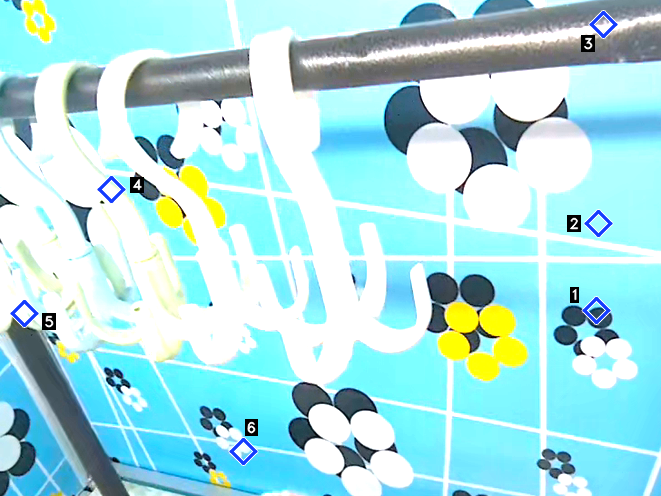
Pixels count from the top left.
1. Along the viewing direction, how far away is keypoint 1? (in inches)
20.3 inches
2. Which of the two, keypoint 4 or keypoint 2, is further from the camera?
Keypoint 2
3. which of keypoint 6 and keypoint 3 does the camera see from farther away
Keypoint 6
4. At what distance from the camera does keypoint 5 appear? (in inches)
13.5 inches
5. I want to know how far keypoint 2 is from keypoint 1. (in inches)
3.0 inches
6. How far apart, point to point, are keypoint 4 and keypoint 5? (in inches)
4.6 inches
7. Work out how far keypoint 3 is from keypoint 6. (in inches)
28.2 inches
